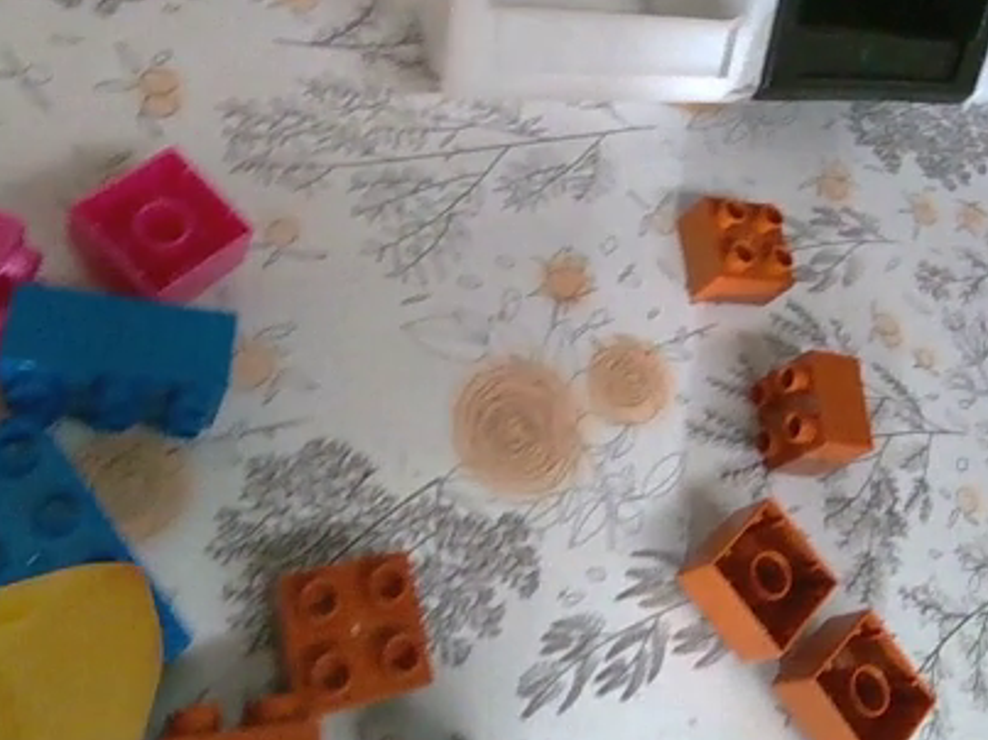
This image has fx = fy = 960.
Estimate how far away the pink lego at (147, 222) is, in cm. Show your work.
Actual size ≈ 3.5 cm
Edges: (111, 184), (209, 288)
Size in the image = √((209 - 111)² + (288 - 184)²) = 143 px
Distance from the camera = focal length × actual size / size in the image = 960 × 3.5 / 143 = 23.5 cm
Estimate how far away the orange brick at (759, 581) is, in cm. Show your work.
Actual size ≈ 3.7 cm
Edges: (711, 621), (808, 542)
Size in the image = √((808 - 711)² + (621 - 542)²) = 125 px
Distance from the camera = focal length × actual size / size in the image = 960 × 3.7 / 125 = 28.4 cm
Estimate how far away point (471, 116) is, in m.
0.33
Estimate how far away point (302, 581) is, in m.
0.22
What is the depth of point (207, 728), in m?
0.19
